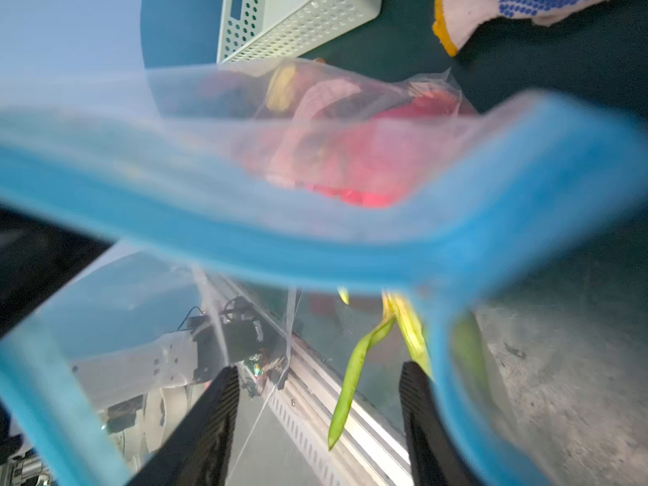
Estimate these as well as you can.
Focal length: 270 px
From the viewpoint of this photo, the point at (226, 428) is 3.2 inches away.
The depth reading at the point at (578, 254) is 7.8 inches.
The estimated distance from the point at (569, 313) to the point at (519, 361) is 1.9 inches.
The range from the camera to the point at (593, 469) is 7.5 inches.
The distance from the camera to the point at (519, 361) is 8.7 inches.
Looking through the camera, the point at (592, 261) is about 7.6 inches away.
